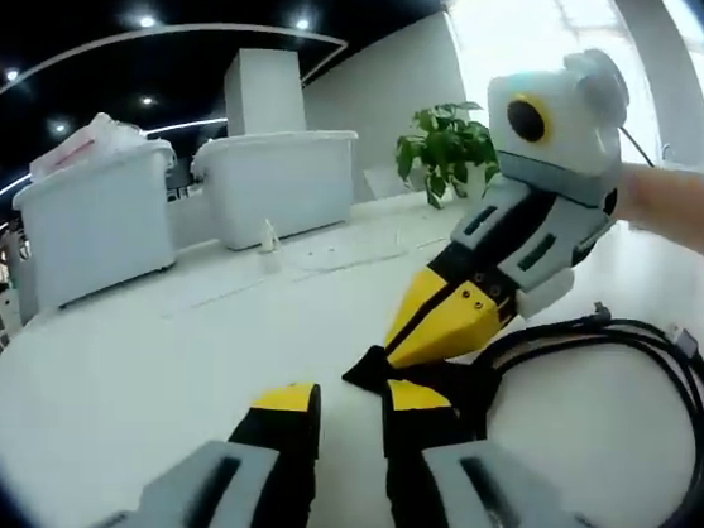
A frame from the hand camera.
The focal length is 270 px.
Q: Is the surface at (518, 306) further away from the camera than the surface at (472, 82)?
A: No.
Q: Depth-wise, which is further back, the surface at (509, 191) or the surface at (455, 156)?
A: The surface at (455, 156).
Q: Find the distance between the surface at (278, 53) and the camera. Roughly is fine.
A: 2407 millimeters.
Q: How far apart, point to point, are the surface at (518, 306) and the surface at (212, 171)? Roughly is fine.
A: 579 millimeters.
